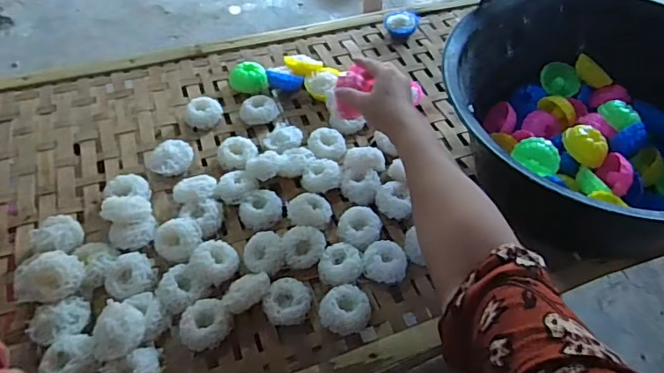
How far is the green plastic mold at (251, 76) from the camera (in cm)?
80.2
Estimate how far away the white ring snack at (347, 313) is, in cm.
55.3
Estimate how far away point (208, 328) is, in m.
0.52
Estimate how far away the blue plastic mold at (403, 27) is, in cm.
95.4
